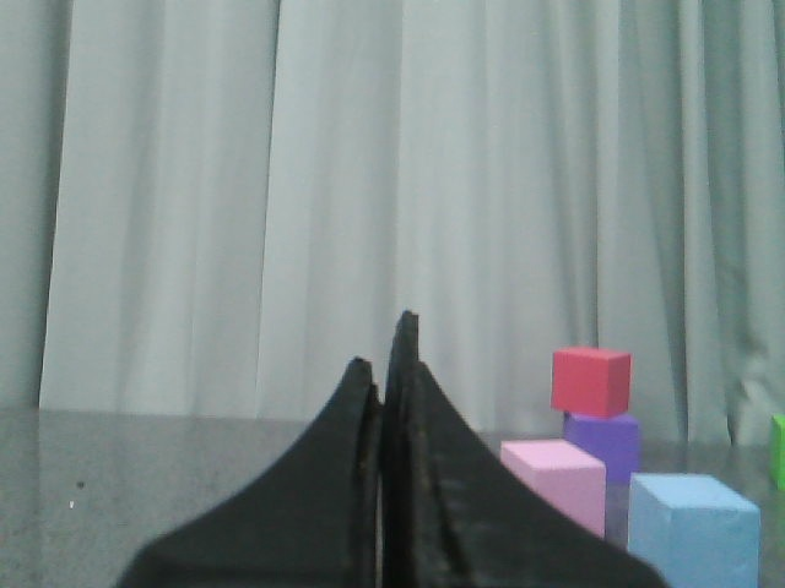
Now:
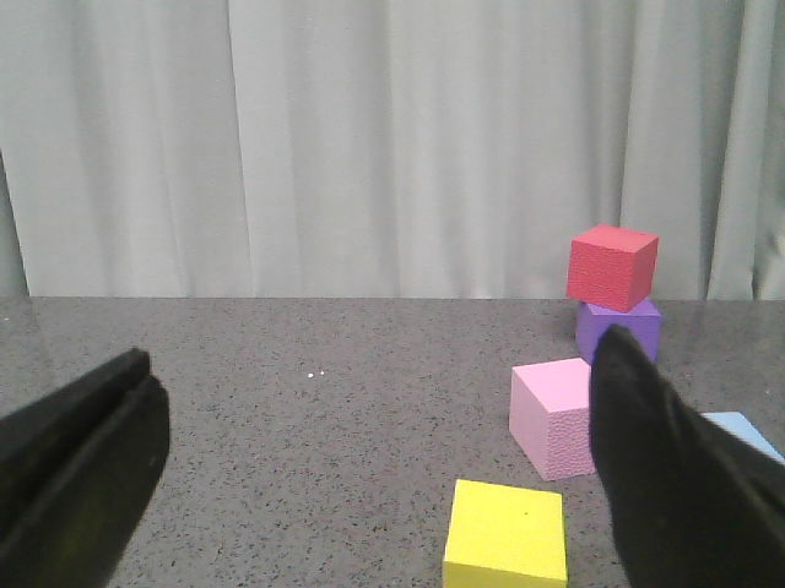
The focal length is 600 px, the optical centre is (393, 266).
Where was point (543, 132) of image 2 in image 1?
[526, 276]
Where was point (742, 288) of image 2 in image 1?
[720, 430]
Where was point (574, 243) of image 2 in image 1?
[555, 354]
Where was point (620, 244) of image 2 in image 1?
[595, 354]
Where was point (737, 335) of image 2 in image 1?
[717, 464]
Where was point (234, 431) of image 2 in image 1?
hidden
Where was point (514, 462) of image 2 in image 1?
hidden
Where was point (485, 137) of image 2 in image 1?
[476, 277]
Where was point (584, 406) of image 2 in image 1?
[567, 465]
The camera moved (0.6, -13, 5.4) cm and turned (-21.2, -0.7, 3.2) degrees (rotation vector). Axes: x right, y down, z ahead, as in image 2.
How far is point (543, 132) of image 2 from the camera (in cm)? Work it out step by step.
Same point in image 1: (526, 276)
Lens distortion: small
Corrected for the turn = (526, 276) rotated by (21.2, 0.7, -3.2) degrees = (537, 36)
Disparity in y = 36 − 132 = -96 px
Pixels from centre = 36 − 266 = -230 px
Depth = (focal length × move down − pixels from centre × move ahead) ÷ disparity = (600 × (-13) − (-230) × 5.4) ÷ (-96) = (-7800 − (-1242)) ÷ (-96) = -6558 ÷ (-96) = 68.3 cm
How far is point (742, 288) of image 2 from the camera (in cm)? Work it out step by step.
Same point in image 1: (720, 430)
Lens distortion: small
Corrected for the turn = (720, 430) rotated by (21.2, 0.7, -3.2) degrees = (724, 186)
Disparity in y = 186 − 288 = -102 px
Pixels from centre = 186 − 266 = -80 px
Depth = (focal length × move down − pixels from centre × move ahead) ÷ disparity = (600 × (-13) − (-80) × 5.4) ÷ (-102) = (-7800 − (-432)) ÷ (-102) = -7368 ÷ (-102) = 72.2 cm
